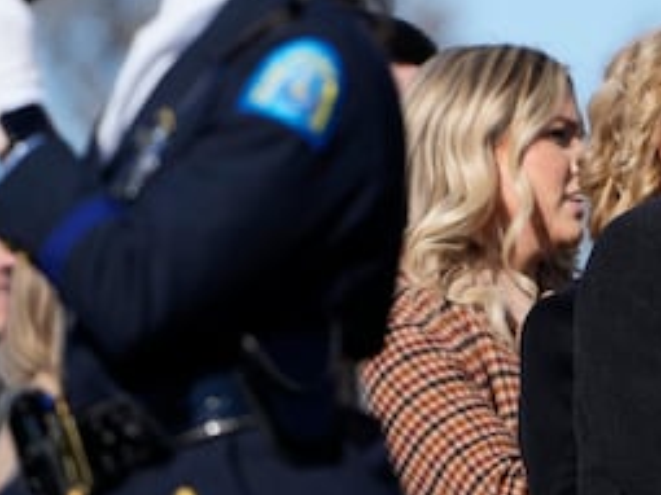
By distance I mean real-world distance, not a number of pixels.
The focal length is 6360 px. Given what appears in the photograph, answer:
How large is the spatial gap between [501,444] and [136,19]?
2009 inches

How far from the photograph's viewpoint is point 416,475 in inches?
470

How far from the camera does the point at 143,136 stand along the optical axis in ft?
28.6

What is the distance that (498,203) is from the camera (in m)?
12.7

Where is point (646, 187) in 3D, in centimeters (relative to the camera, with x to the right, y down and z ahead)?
(63, -12, 1261)

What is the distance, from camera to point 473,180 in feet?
41.5

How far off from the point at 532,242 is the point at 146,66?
159 inches

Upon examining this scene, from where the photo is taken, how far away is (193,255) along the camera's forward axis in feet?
27.3

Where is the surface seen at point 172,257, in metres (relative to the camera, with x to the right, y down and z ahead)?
(-0.21, 0.01, 8.33)

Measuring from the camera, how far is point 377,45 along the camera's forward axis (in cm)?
892

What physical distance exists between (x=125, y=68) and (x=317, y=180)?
0.54 metres

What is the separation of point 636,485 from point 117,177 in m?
2.00

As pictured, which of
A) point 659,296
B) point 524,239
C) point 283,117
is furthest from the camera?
point 524,239

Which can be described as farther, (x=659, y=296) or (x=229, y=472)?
(x=659, y=296)

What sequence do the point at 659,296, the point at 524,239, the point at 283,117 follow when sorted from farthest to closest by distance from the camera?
1. the point at 524,239
2. the point at 659,296
3. the point at 283,117

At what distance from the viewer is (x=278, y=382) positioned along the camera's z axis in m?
8.52

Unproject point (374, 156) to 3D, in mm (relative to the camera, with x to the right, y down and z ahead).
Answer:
(60, -124, 8662)

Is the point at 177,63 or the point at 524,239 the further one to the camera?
the point at 524,239

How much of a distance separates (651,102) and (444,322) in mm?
652

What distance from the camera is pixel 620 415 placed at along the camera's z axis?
1058cm

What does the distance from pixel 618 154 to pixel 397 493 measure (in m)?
3.88

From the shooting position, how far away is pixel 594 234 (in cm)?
1276
